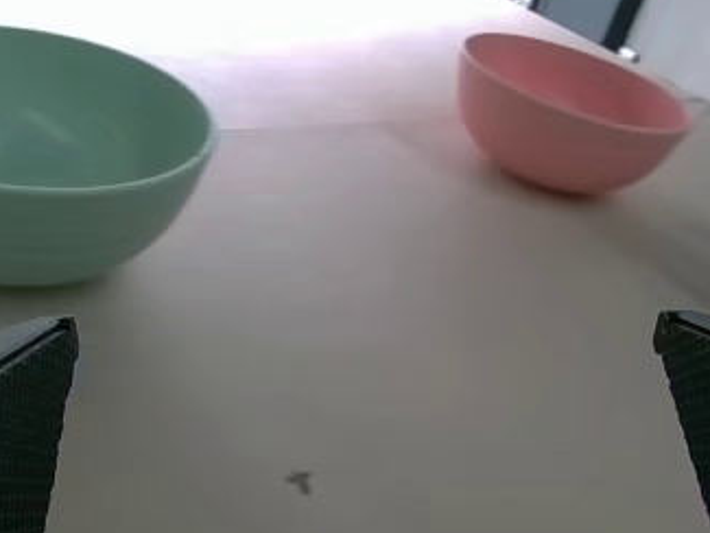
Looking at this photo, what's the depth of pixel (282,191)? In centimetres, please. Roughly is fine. 38
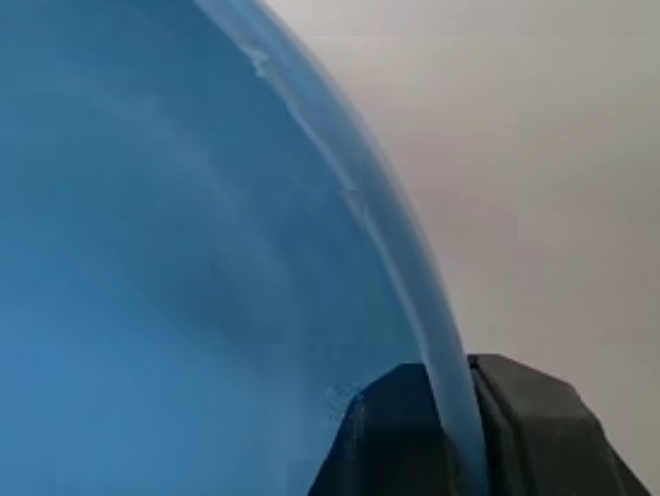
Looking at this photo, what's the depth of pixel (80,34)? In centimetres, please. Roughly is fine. 11
